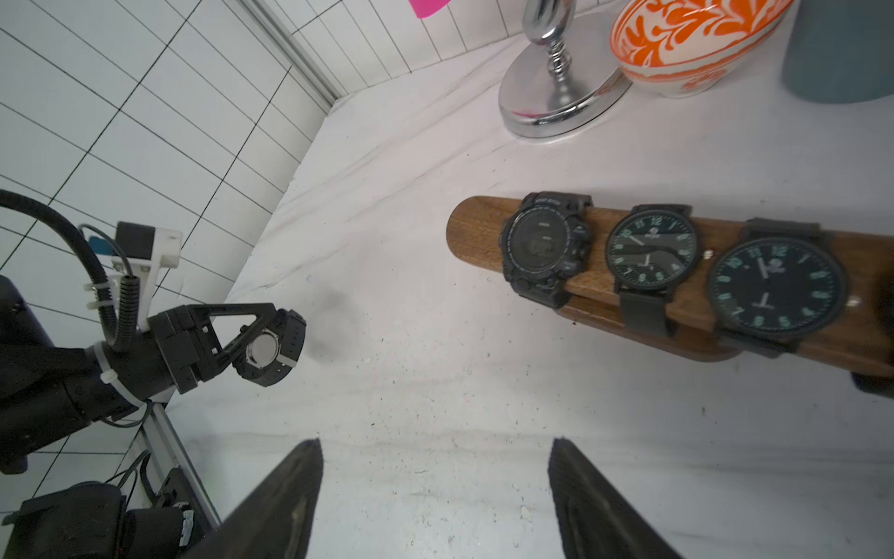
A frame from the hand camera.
lens-to-watch at [547, 234] distance ... 18.7cm
grip width for the watch at [547, 234] ... 5.3cm
